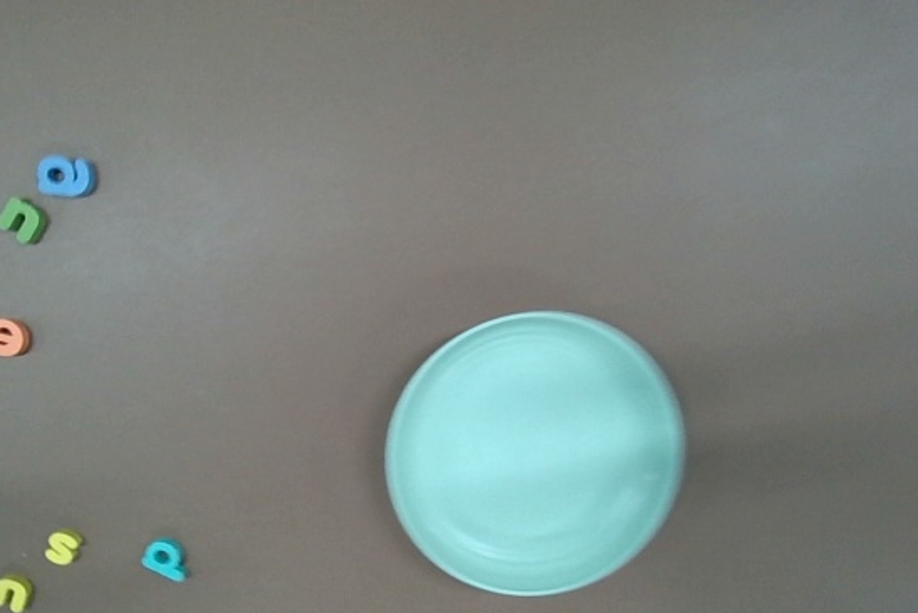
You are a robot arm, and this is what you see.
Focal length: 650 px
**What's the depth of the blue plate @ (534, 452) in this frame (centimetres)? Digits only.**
46.0

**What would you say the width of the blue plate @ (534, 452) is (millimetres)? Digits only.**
202

